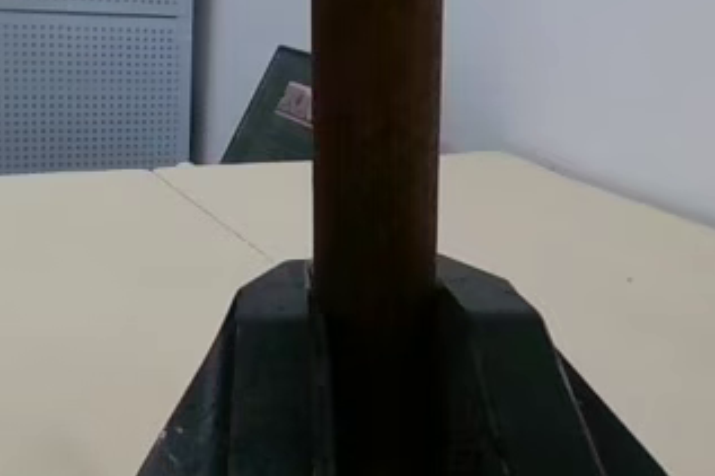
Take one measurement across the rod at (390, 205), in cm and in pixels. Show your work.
Physical span ≈ 1.1 cm
Opposite edges: (314, 205), (436, 205)
Apparent span = 436 − 314 = 122 px
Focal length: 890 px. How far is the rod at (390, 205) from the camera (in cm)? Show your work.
Distance = focal length × physical span / apparent span = 890 × 1.1 / 122 = 8.0 cm
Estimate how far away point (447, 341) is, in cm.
8.1
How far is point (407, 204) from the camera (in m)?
0.08
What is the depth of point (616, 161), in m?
0.74
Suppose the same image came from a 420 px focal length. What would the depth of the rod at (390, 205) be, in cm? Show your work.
Distance = focal length × physical span / apparent span = 420 × 1.1 / 122 = 3.8 cm
